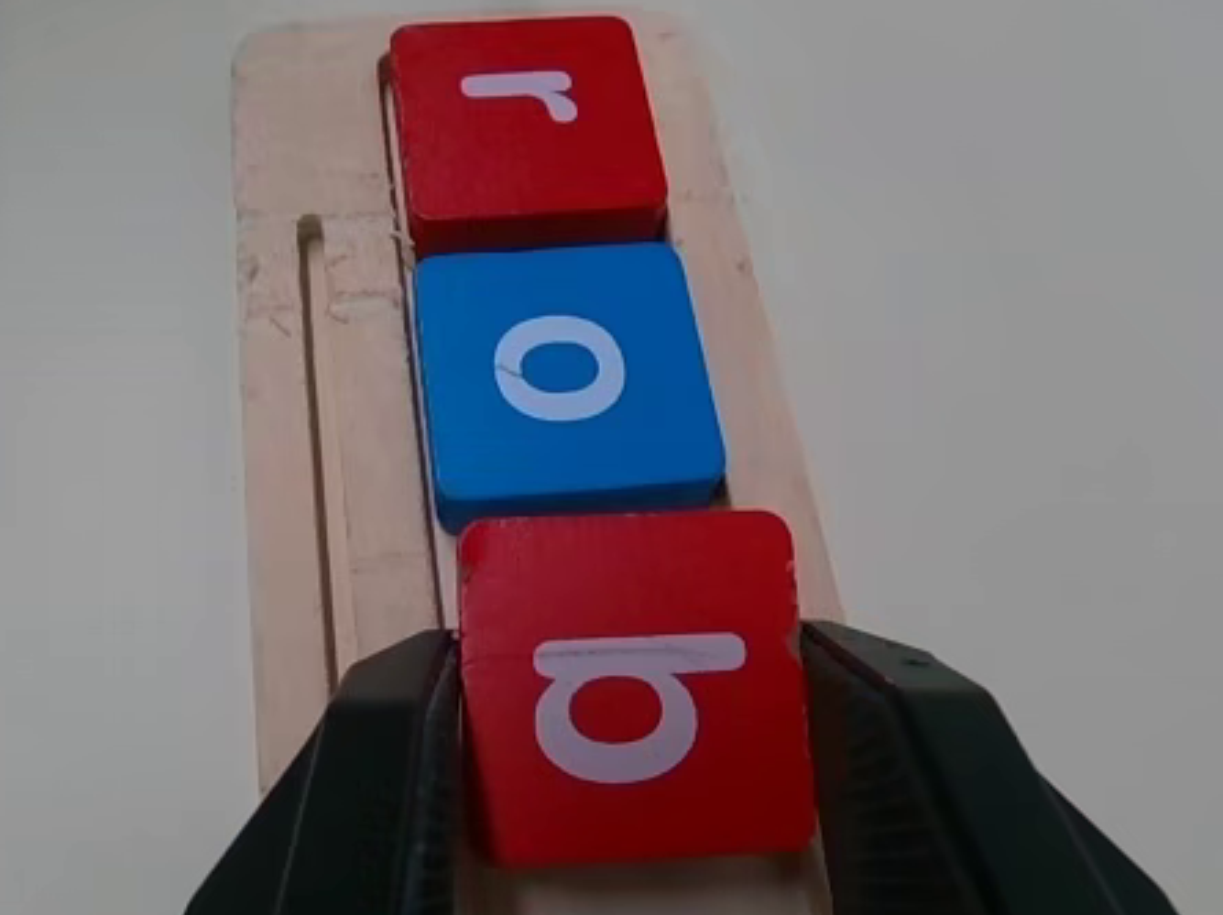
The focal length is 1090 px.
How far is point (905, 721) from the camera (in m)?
0.075
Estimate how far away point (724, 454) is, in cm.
11.4
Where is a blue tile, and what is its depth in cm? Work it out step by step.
Pixel: (567, 383)
Edge pixels: (425, 396), (704, 367)
Apparent size = sqrt((704 - 425)^2 + (396 - 367)^2) = 281 px
True size ≈ 3.0 cm
Distance = focal length * true size / apparent size = 1090 * 3.0 / 281 = 11.6 cm
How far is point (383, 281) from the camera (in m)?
0.125
